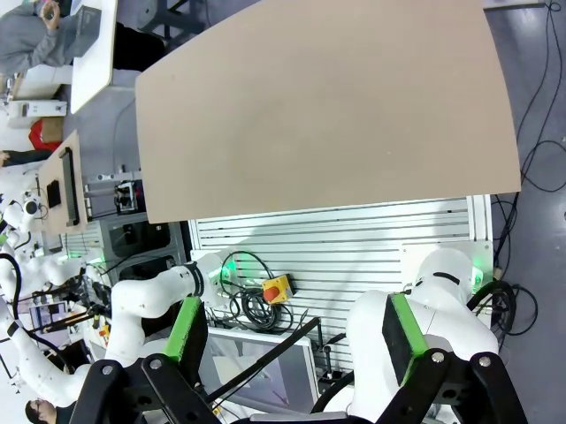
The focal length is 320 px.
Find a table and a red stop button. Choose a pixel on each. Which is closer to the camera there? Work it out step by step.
Table: pixel (327, 98), depth ≈ 70.2 cm
Red stop button: pixel (276, 286), depth ≈ 96.2 cm
Depths: 70.2 < 96.2
Closer to the camera: table
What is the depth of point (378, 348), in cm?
42.0
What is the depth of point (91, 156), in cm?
334.4
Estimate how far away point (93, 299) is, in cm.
206.3
